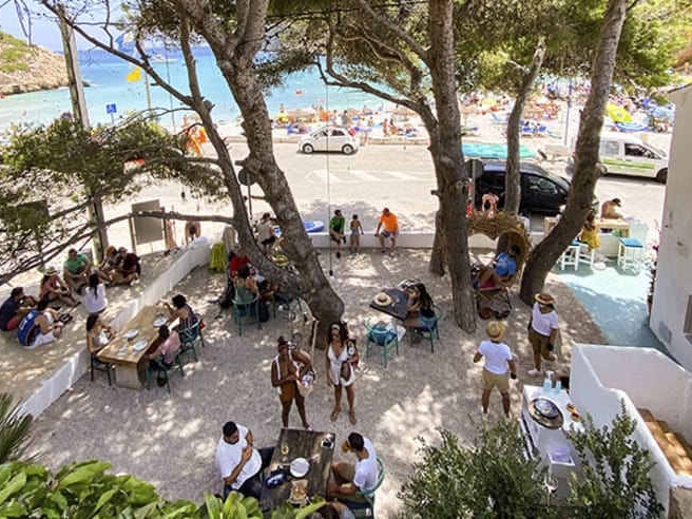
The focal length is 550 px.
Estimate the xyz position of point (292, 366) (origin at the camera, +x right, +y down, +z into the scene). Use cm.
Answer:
(-62, 124, 633)

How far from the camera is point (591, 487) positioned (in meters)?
3.45

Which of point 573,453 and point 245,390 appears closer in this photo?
point 573,453

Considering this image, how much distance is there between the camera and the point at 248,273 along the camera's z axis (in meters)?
9.49

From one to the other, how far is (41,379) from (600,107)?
9034mm

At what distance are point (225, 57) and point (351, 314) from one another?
474 cm

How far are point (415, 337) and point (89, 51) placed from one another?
6.76m

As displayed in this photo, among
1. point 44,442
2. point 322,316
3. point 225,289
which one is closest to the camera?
point 44,442

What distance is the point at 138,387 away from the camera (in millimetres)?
7455

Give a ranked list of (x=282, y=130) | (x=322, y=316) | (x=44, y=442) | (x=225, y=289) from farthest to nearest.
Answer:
(x=282, y=130) → (x=225, y=289) → (x=322, y=316) → (x=44, y=442)

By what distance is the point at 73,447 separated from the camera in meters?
6.33

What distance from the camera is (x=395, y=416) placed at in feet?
22.6

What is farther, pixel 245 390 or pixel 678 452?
pixel 245 390

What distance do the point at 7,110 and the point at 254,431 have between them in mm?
62553

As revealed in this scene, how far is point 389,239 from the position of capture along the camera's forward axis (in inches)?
495

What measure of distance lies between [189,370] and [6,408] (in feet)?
14.2

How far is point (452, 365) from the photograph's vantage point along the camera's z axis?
8.00 meters

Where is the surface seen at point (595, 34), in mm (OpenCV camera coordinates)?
(4785, -4321, 10586)

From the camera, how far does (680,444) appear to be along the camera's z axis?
16.7 feet

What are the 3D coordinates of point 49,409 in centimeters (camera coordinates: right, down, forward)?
(-384, 195, 702)

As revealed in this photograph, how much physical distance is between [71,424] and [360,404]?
11.9 ft

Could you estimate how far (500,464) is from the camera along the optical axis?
360cm
